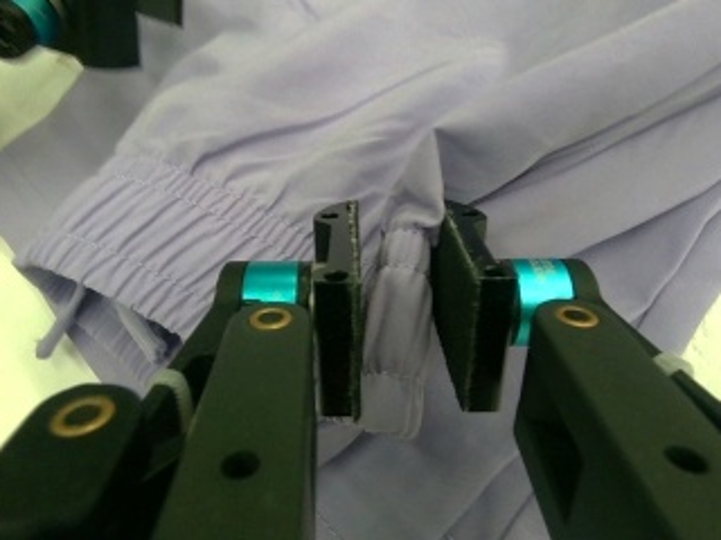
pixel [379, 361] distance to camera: 3.8 inches
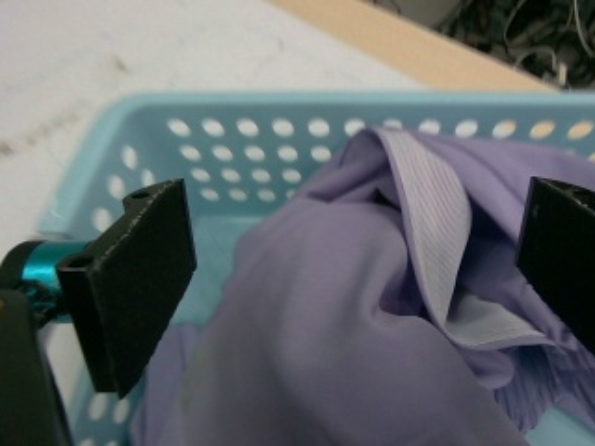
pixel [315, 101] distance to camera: 6.3 inches
